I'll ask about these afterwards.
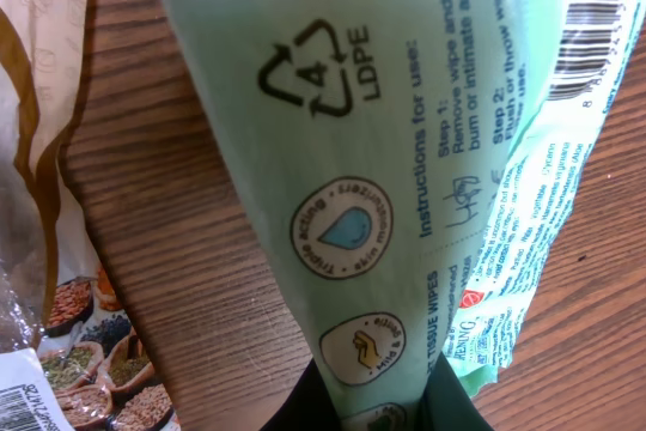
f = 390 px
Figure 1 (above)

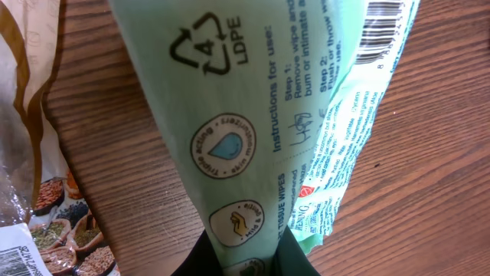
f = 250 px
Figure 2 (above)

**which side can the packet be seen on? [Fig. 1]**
left

